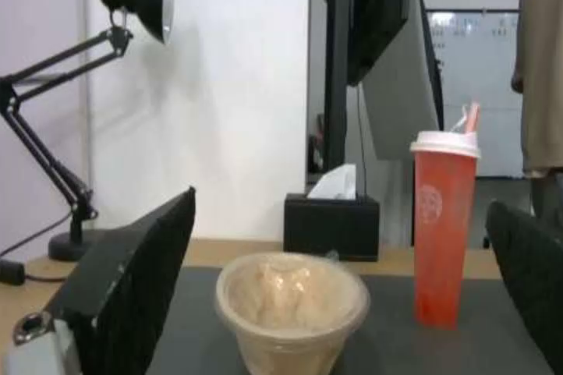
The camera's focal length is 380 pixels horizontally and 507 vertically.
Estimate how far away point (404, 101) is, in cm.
187.8
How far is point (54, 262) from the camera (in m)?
0.709
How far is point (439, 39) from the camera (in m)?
2.622
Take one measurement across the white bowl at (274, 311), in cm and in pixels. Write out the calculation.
Actual span ≈ 14.0 cm
Edge pixels: (218, 277), (340, 352)
Span in pixels = √((340 - 218)² + (352 - 277)²) = 143 px
